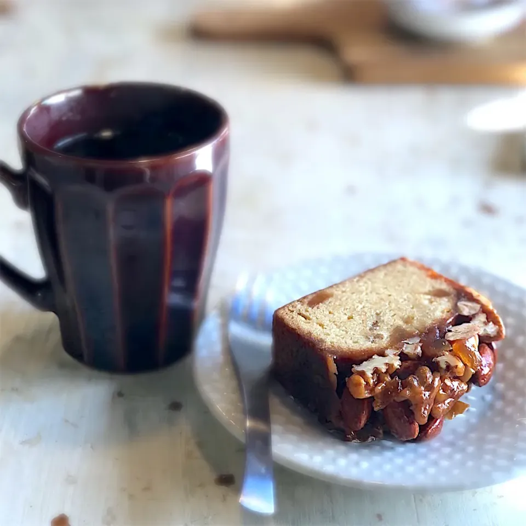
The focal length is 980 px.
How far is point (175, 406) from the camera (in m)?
0.397
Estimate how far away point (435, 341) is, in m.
0.369
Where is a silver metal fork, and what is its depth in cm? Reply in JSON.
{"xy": [254, 387], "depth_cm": 37.7}
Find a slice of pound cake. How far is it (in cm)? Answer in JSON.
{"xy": [387, 350], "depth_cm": 36.5}
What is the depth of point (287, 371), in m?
0.379
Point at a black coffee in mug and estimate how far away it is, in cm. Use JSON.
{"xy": [143, 136], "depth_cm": 42.5}
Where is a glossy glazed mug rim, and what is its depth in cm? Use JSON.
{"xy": [122, 163], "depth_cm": 35.8}
